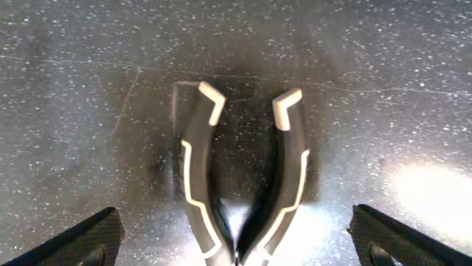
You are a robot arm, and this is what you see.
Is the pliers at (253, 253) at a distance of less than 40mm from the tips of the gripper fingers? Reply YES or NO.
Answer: YES
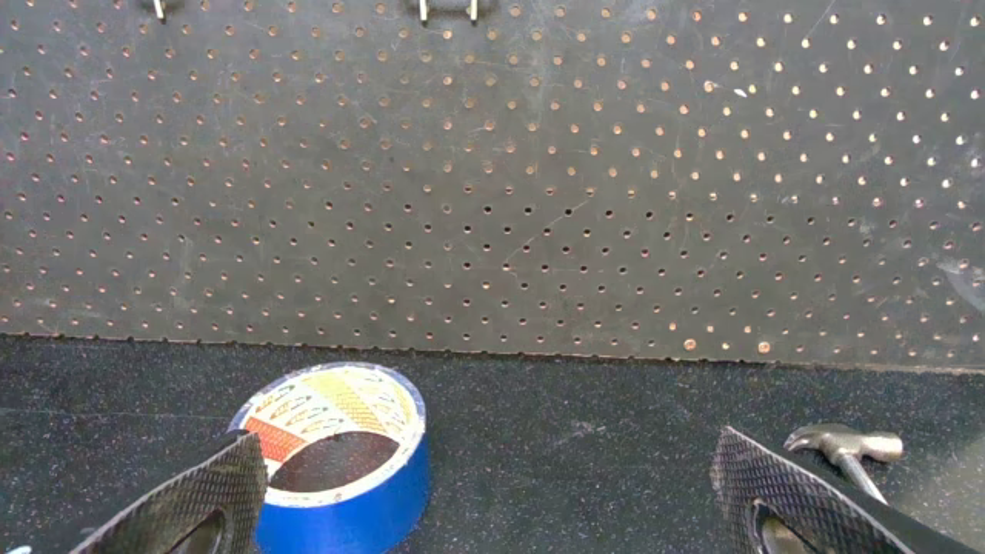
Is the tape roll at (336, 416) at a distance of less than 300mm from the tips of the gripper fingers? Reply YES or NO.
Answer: YES
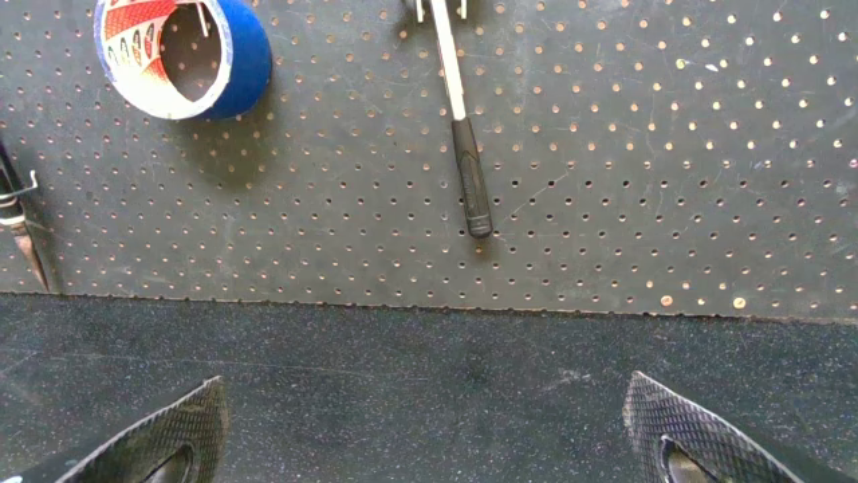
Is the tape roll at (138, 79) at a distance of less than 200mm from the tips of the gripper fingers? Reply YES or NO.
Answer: NO
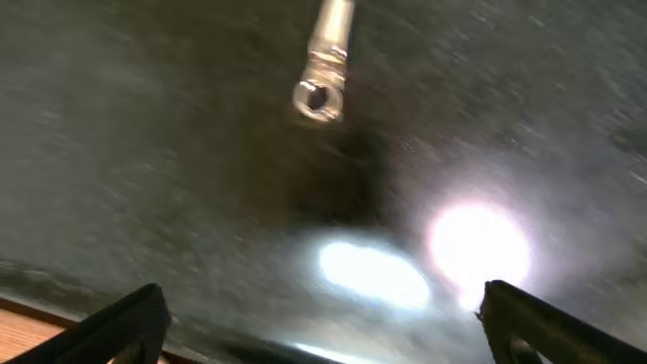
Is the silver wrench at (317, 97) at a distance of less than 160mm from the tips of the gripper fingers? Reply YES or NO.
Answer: YES
